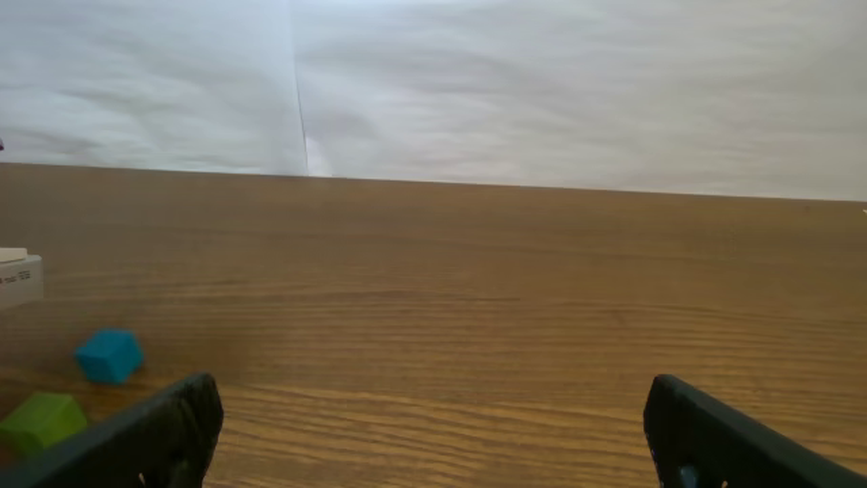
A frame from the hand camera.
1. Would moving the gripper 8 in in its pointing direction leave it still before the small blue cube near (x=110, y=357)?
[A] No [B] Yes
[A] No
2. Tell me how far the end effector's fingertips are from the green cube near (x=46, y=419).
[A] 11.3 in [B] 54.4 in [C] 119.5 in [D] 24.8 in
[A] 11.3 in
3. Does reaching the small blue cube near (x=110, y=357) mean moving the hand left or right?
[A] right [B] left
[B] left
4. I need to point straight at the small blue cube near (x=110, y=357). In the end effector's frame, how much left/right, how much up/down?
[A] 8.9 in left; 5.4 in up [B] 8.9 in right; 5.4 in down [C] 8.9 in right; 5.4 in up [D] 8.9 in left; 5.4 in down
[D] 8.9 in left; 5.4 in down
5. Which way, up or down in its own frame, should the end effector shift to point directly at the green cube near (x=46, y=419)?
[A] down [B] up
[A] down
